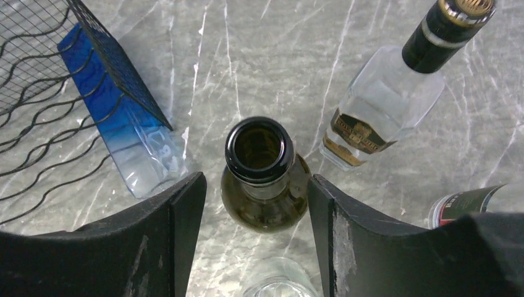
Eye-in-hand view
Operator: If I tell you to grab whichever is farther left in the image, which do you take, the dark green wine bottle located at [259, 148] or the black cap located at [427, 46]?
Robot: The dark green wine bottle.
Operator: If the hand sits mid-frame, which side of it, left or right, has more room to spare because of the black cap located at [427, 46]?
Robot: Left.
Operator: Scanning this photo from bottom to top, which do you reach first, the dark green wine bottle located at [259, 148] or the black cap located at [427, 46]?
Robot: The dark green wine bottle.
